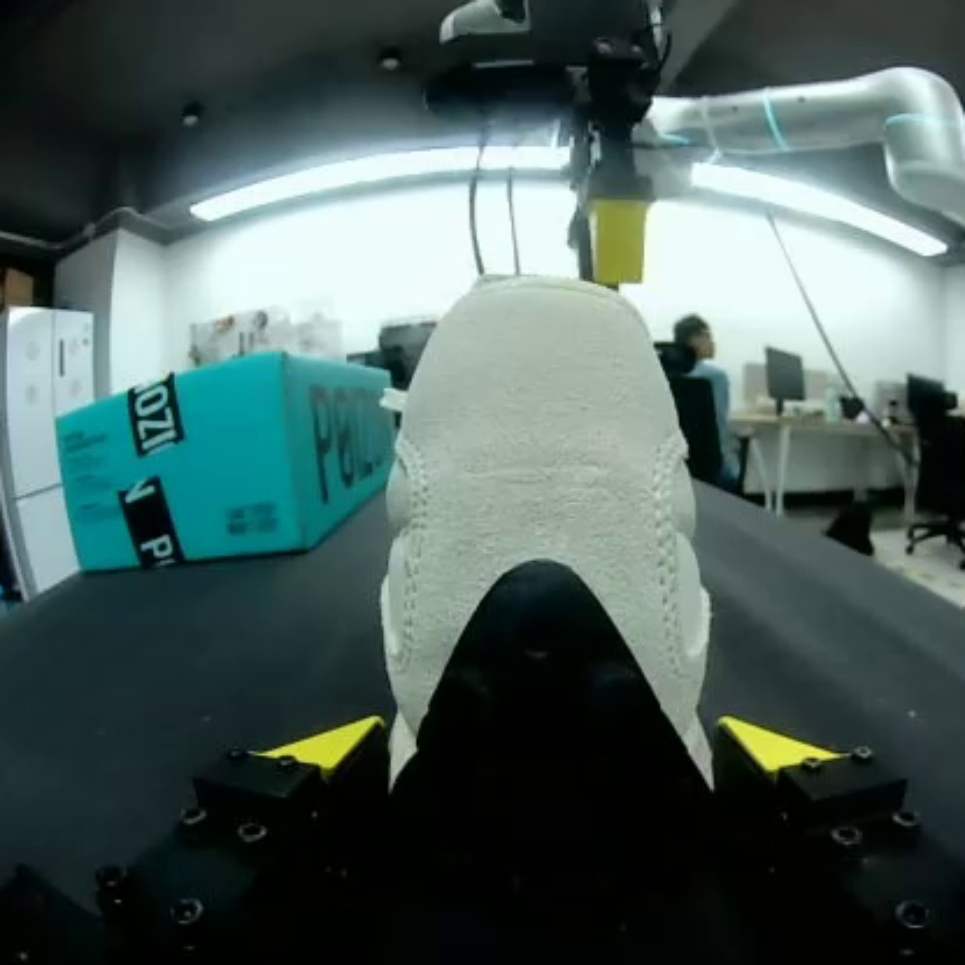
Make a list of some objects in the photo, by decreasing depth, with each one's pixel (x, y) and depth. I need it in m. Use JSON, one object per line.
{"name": "white desk", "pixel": [749, 426], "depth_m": 3.065}
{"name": "computer monitor", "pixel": [784, 370], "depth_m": 2.974}
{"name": "computer monitor", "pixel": [926, 398], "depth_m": 2.687}
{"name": "computer monitor", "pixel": [403, 345], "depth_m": 2.561}
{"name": "teal cardboard box", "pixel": [261, 452], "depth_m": 0.319}

